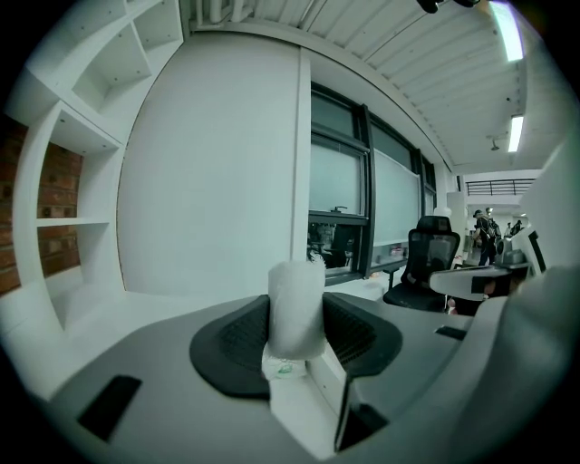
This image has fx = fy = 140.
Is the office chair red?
No, it's black.
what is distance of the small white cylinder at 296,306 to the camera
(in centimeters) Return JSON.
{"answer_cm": 8.5}
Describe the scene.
A fisheye view shows a grey surface in an office-like room, with a white cylindrical object between two black gripper fingers. White shelves with brick behind them stand on the left, and dark-framed windows and a black office chair are to the right. People are visible in the far background under bright ceiling lights.
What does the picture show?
A gripper's black fingers are around a white cylindrical object above a grey surface in an indoor workspace.
